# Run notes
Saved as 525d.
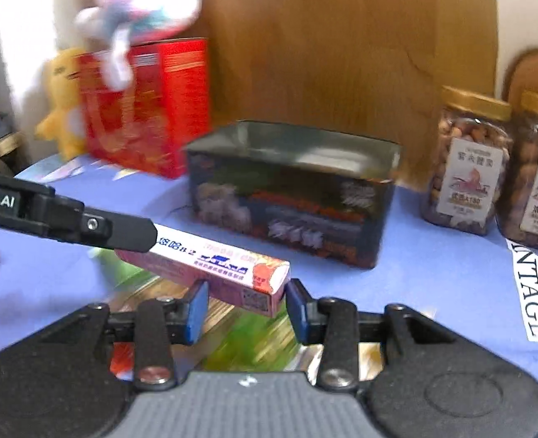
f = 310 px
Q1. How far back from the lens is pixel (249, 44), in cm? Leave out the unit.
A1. 40.0

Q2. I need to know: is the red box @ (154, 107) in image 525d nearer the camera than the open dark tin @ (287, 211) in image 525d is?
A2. no

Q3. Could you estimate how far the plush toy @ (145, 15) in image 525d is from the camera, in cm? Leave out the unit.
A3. 29.6

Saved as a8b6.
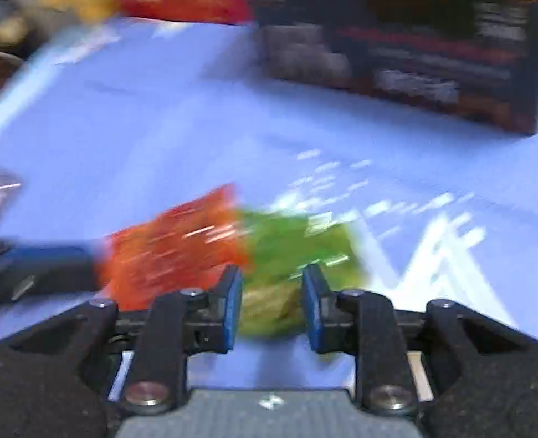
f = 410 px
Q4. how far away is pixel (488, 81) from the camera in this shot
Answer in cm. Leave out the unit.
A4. 18.5

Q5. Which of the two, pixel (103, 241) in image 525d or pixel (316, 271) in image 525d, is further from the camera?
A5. pixel (316, 271) in image 525d

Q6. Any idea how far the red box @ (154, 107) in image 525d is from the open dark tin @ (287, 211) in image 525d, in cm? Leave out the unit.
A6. 24.1

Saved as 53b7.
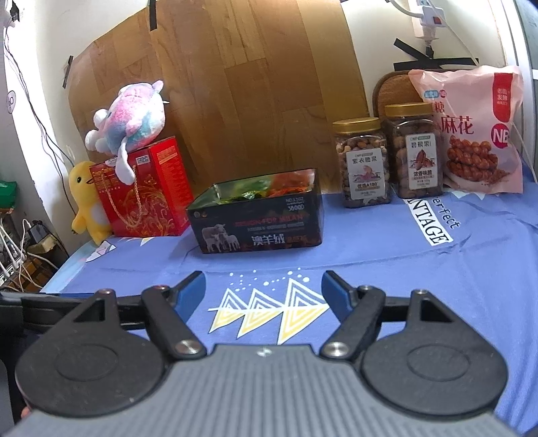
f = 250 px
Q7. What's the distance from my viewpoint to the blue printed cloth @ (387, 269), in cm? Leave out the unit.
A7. 26.3

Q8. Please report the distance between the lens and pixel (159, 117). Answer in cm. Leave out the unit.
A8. 44.5

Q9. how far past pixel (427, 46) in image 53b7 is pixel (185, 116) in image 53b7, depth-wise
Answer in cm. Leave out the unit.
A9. 18.4

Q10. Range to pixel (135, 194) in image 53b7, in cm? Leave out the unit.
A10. 47.6

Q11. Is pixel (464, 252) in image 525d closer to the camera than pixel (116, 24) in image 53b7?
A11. yes

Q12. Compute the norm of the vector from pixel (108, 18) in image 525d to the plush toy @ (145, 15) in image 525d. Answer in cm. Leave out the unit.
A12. 5.7

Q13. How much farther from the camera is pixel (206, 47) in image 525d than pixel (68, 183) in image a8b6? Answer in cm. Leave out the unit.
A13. 12.7

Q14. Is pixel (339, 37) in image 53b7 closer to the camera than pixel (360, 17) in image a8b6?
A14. no

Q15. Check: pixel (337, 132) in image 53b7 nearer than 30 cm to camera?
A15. no

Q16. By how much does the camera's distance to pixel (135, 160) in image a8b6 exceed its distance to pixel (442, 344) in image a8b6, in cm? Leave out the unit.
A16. 20.6

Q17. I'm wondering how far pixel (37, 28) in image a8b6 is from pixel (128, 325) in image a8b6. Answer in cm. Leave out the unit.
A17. 75.6

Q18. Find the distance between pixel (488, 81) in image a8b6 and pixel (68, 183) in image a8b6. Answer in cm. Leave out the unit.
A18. 30.1

